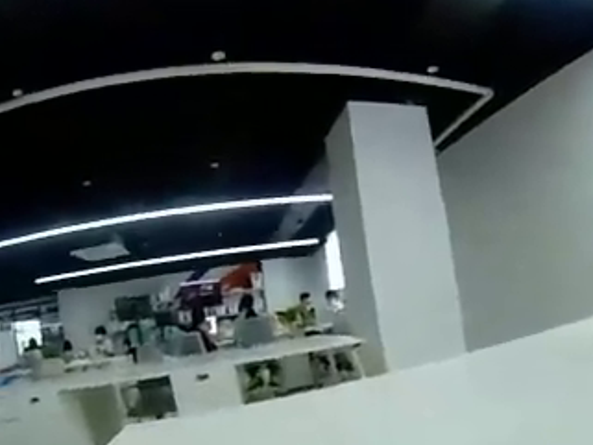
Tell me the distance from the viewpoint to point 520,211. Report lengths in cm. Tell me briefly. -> Measured from the camera, point 520,211 is 290 cm away.
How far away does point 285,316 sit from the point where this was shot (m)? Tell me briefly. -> From the viewpoint of this photo, point 285,316 is 5.28 m away.
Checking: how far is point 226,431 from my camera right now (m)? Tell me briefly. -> In this image, the depth of point 226,431 is roughly 0.70 m.
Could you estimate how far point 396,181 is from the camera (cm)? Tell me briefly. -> In this image, the depth of point 396,181 is roughly 299 cm.
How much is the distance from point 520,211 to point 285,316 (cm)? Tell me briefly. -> The direct distance between point 520,211 and point 285,316 works out to 343 cm.
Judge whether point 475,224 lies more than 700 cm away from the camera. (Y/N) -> N
